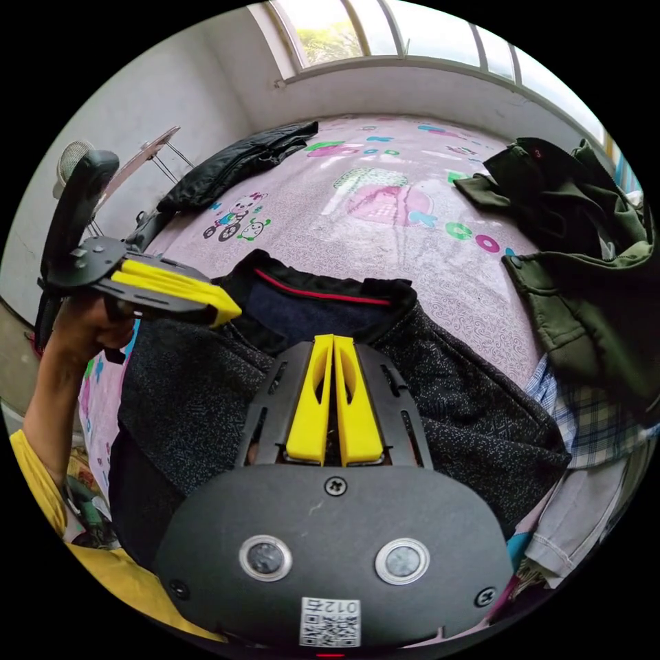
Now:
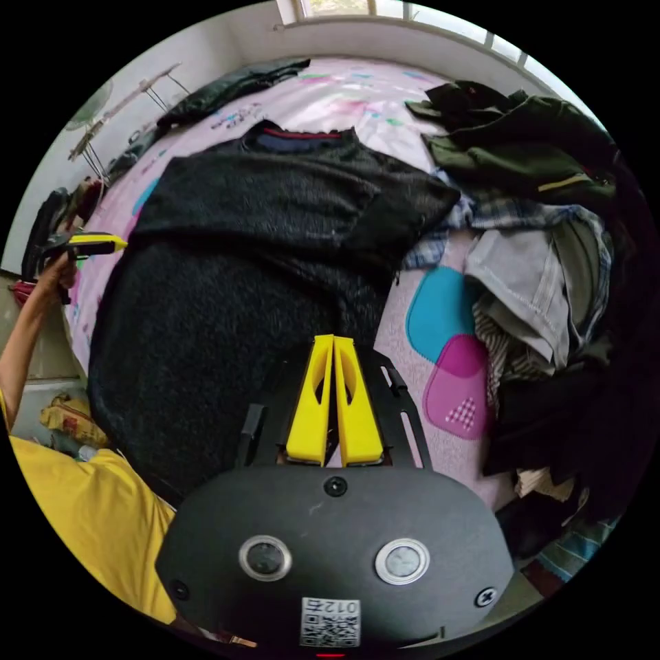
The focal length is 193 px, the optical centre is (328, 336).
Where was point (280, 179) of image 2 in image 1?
hidden
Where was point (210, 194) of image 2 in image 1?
[192, 435]
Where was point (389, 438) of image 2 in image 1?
on the gripper
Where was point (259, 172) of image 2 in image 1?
hidden
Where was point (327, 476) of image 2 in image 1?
on the gripper
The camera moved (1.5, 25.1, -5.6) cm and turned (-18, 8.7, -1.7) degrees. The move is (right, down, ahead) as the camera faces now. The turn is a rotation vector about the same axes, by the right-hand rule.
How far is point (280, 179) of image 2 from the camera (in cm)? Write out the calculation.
In image 1: hidden, so can't triangulate
Estimated depth: about 19.8 cm
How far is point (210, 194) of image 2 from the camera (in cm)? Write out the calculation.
In image 1: (192, 435)
Lens distortion: too large to triangulate
Estimated depth: about 20.4 cm
